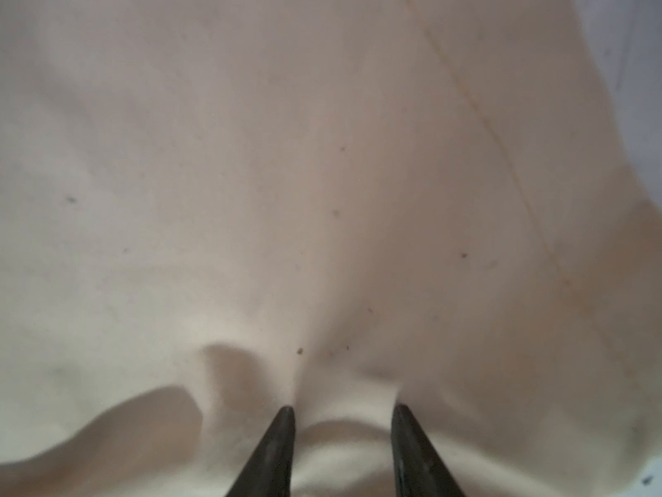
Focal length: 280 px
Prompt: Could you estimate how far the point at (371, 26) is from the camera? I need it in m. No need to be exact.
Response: About 0.07m from the camera.

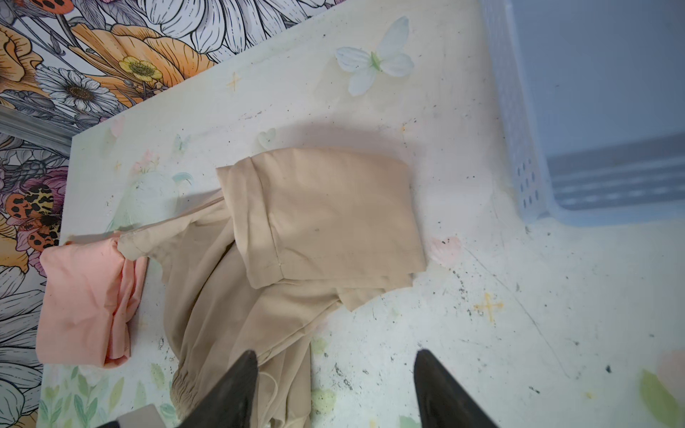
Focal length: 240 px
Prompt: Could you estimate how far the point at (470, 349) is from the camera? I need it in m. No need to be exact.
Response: About 0.24m from the camera.

